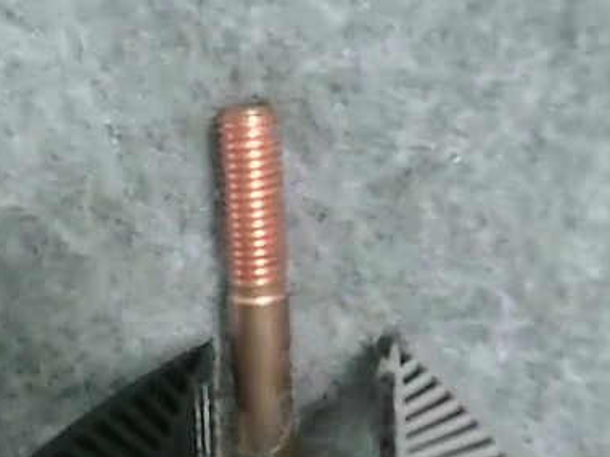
**If you measured straight from the spot at [20, 57] to the copper bolt at pixel [255, 293] with a ruler, what would you get?
1) 1.3 centimeters 2) 5.1 centimeters 3) 2.5 centimeters**
2) 5.1 centimeters

**need distance the spot at [134, 177] to the spot at [536, 44]
1) 11.2 centimeters 2) 6.2 centimeters**
2) 6.2 centimeters

**i need the depth for the copper bolt at pixel [255, 293]
1) 11.1 centimeters 2) 6.1 centimeters**
1) 11.1 centimeters

**What's the distance from my viewpoint to the spot at [134, 177]?
1) 11.3 centimeters 2) 17.3 centimeters**
1) 11.3 centimeters

**What distance is the spot at [226, 24] from the camera at?
1) 10.4 centimeters 2) 2.2 centimeters 3) 4.8 centimeters**
1) 10.4 centimeters

**What's the depth of the spot at [536, 44] in this frame?
1) 15.9 centimeters 2) 10.3 centimeters**
2) 10.3 centimeters

